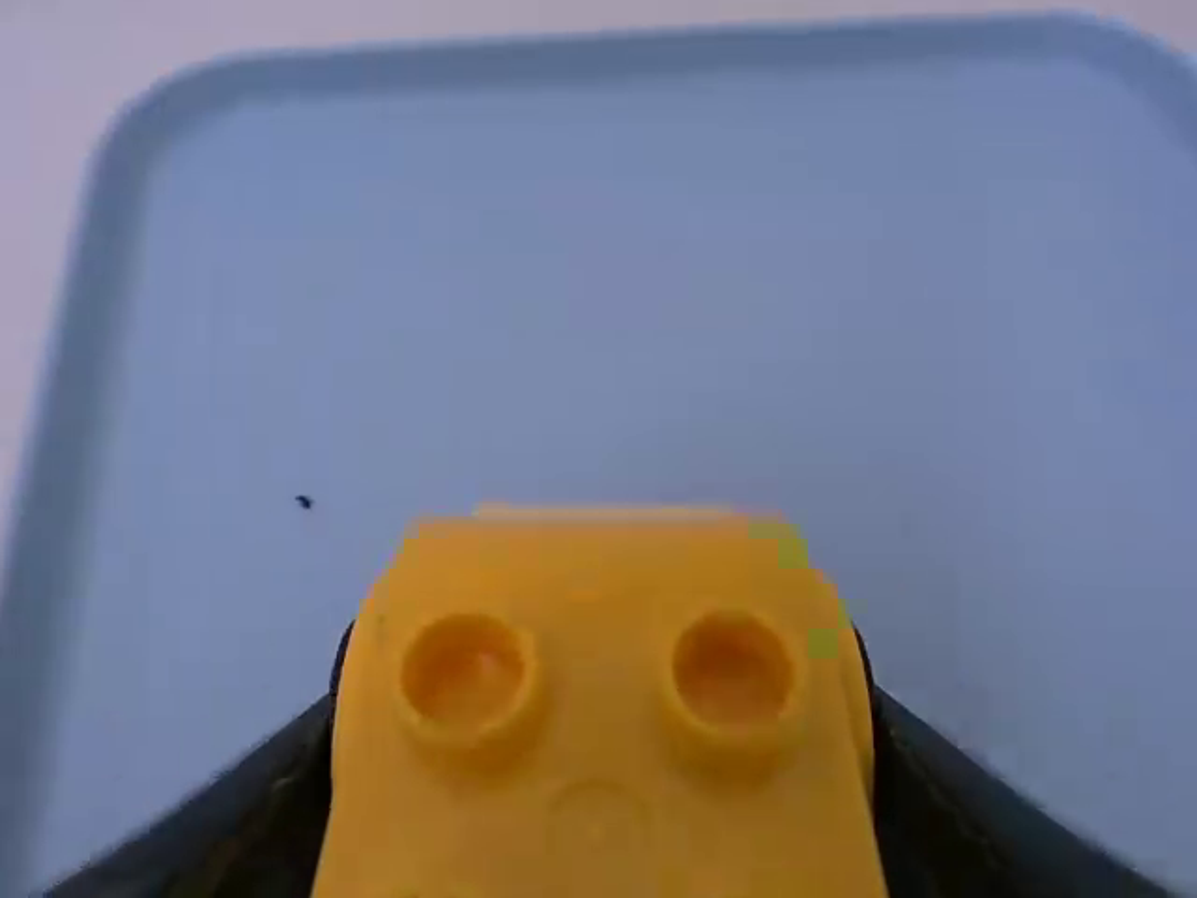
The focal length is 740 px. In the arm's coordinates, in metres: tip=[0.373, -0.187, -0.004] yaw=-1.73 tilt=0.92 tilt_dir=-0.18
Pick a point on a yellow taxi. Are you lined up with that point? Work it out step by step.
Yellow taxi: at (601, 814)
Spot straight below the gripper: (606, 726)
Offset right in the image ≈ -0.001 m
Offset up in the image ≈ -0.010 m
Image right, in the arm's axes = (cos(yaw), sin(yaw)) = (cos(-1.73), sin(-1.73)) = (-0.159, -0.987)
Image up, in the arm's axes = (-sin(yaw), cos(yaw)) = (0.987, -0.159)
Move = offset right × image right + offset up × image up = -0.001 × (-0.159, -0.987) + (-0.010) × (0.987, -0.159) = (-0.010, 0.003) m
Target = tip + move = (0.373, -0.187) + (-0.010, 0.003) = (0.363, -0.184) m
Length of the move = √((-0.010)² + 0.003²) = 0.010 m
Lined up (within 0.02 m)? 0.010 < 0.02, so yes
